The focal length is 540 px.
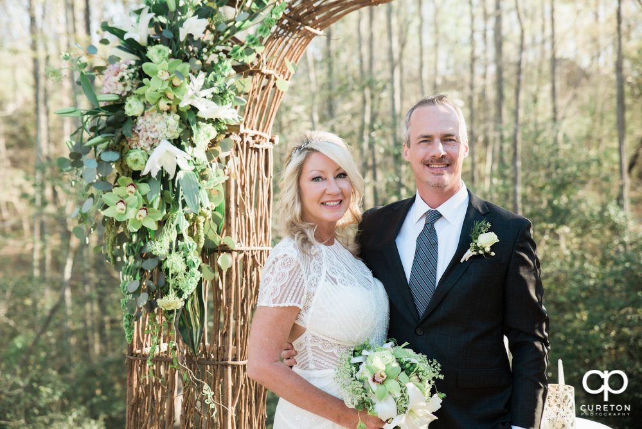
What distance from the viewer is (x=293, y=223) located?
2.38 m

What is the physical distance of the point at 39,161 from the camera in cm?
916

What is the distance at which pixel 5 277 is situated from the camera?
9672 mm

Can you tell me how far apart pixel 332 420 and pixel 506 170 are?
7.73 m

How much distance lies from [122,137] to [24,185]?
13263 millimetres

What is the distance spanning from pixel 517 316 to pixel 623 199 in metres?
7.14

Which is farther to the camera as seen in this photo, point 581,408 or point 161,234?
point 581,408

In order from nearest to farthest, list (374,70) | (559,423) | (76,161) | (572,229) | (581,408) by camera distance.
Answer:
(76,161), (559,423), (581,408), (572,229), (374,70)

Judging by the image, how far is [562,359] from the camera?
6.87m

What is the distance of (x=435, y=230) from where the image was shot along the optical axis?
2.39 m

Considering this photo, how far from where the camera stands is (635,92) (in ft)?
36.4

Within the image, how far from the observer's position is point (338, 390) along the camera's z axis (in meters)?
2.14

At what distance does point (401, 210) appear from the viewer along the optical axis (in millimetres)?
2551

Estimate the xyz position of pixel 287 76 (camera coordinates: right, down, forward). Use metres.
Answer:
(-0.16, -0.66, 2.62)

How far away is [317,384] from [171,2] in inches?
63.4

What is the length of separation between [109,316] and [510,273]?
25.6 ft

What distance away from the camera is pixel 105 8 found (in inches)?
393

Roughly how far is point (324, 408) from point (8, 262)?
15.9 meters

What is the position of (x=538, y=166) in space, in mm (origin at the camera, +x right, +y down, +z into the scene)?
(3607, -787, 8977)

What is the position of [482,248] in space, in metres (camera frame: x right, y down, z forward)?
(0.65, 0.14, 2.18)

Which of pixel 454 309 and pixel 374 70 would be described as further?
pixel 374 70

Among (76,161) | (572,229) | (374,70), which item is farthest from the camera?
(374,70)

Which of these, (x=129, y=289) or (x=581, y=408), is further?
(x=581, y=408)
